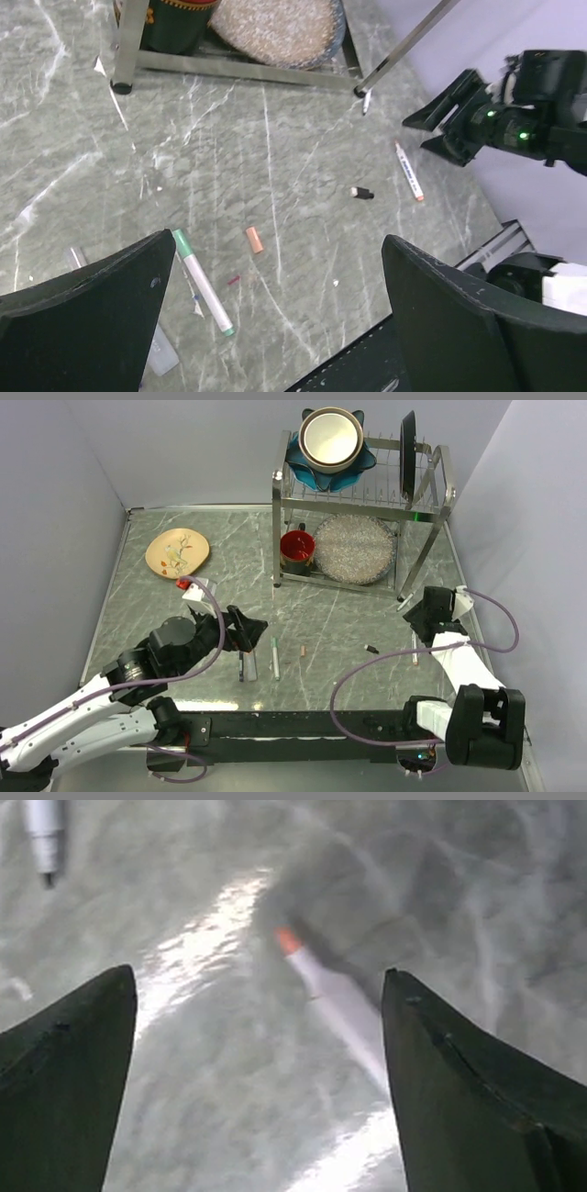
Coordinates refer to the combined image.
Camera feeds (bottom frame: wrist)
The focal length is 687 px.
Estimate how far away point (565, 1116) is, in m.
0.07
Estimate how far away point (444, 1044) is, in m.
0.10
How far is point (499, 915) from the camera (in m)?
0.18
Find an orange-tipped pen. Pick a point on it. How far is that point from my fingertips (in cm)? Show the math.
Where the fingertips would meet: pixel (254, 988), depth ≈ 14.9 cm
Orange-tipped pen: pixel (333, 998), depth ≈ 18.9 cm
Forward = object depth - fingertip depth = 18.9 - 14.9 = 4.0 cm
Right of the fingertips ≈ 2.0 cm
Down from the fingertips ≈ 0.8 cm
Straight-line distance = √(forward² + right² + down²) = √(4.0² + 2.0² + 0.8²) = 4.5 cm
